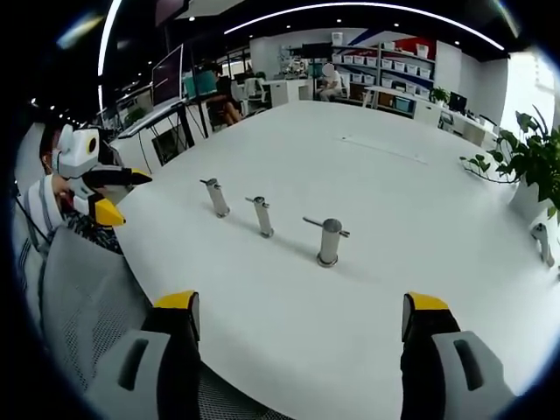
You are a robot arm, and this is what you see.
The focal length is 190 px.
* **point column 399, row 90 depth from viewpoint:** 348.0 cm
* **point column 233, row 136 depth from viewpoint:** 58.6 cm
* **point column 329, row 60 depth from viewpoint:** 394.7 cm
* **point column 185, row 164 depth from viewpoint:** 46.4 cm
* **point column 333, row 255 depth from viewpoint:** 20.7 cm
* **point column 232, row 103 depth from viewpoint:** 190.3 cm
